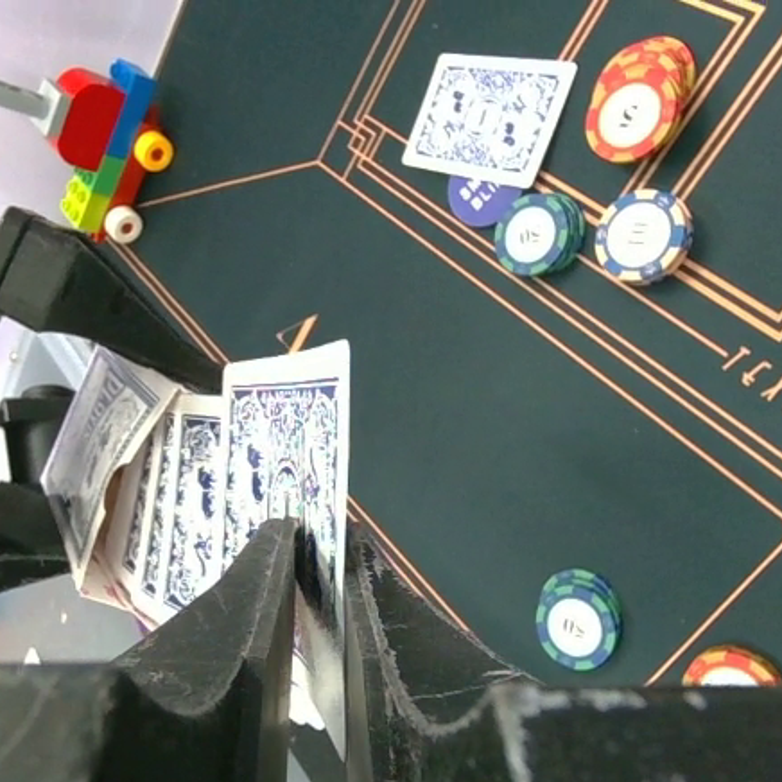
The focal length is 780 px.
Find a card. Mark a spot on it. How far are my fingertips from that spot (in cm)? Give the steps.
Where the fingertips would meet: at (311, 579), depth ~ 14.8 cm
Card: at (494, 99), depth ~ 40.8 cm
Ahead = object depth - fingertip depth = 40.8 - 14.8 = 26.0 cm
Right of the fingertips ~ 9.3 cm
Down from the fingertips ~ -20.6 cm
Straight-line distance = sqrt(ahead**2 + right**2 + down**2) = sqrt(26.0**2 + 9.3**2 + (-20.6)**2) = 34.5 cm
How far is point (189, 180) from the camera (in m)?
0.593
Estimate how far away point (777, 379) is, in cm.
32.0
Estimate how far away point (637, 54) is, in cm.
34.3
